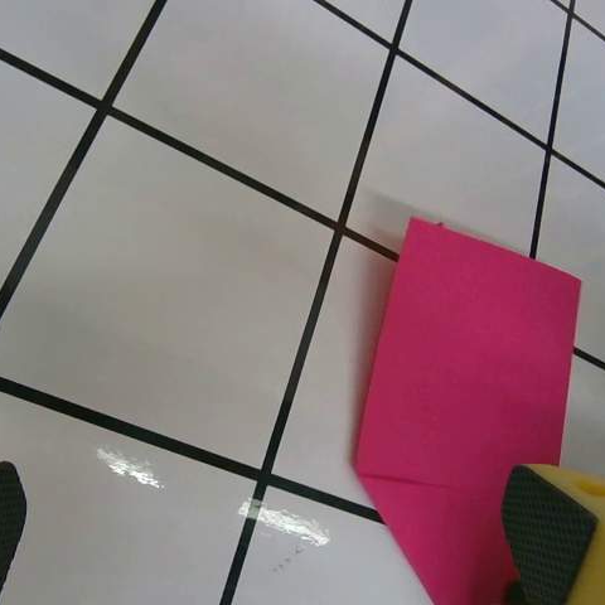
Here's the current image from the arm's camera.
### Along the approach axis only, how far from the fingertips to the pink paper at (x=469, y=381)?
Around 100 mm.

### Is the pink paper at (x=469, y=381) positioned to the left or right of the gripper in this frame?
Right.

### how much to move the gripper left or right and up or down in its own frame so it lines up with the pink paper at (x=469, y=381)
Right: 85 mm and down: 46 mm.

